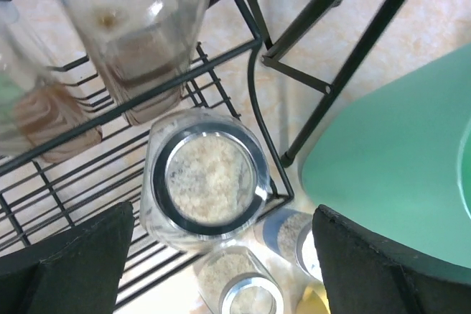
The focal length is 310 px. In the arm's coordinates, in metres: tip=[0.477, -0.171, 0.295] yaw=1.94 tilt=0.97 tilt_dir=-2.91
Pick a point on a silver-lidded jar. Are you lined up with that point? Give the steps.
Silver-lidded jar: at (207, 172)
Going straight down, the gripper lands at: (209, 210)
Gap right in the image: about -0.002 m
Gap up in the image: about 0.022 m
Image right, in the arm's axes = (cos(yaw), sin(yaw)) = (cos(1.94), sin(1.94)) = (-0.361, 0.933)
Image up, in the arm's axes = (-sin(yaw), cos(yaw)) = (-0.933, -0.361)
Move = gap right * image right + gap up * image up = -0.002 * (-0.361, 0.933) + 0.022 * (-0.933, -0.361) = (-0.020, -0.010) m
New position = tip + move = (0.477, -0.171) + (-0.020, -0.010) = (0.457, -0.181) m
Length of the move = sqrt((-0.020)^2 + (-0.010)^2) = 0.022 m
Lined up (within 0.02 m)? 0.022 >= 0.02, so no
